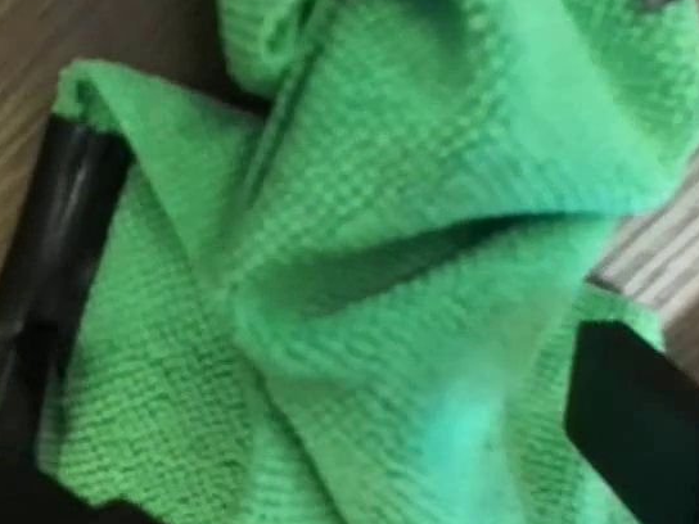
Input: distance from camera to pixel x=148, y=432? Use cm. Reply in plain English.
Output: Pixel x=148, y=432 is at a depth of 14.9 cm.
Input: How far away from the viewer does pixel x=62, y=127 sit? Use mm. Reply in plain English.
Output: From where the picture was taken, pixel x=62, y=127 is about 140 mm away.
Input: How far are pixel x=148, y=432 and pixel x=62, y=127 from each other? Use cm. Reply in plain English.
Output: The distance from pixel x=148, y=432 to pixel x=62, y=127 is 5.0 cm.
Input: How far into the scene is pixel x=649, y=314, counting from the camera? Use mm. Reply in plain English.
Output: Relative to the camera, pixel x=649, y=314 sits at a depth of 182 mm.
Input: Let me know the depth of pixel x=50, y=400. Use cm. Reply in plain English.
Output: The z-distance from the camera to pixel x=50, y=400 is 13.0 cm.
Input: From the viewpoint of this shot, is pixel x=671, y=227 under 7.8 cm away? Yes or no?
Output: no
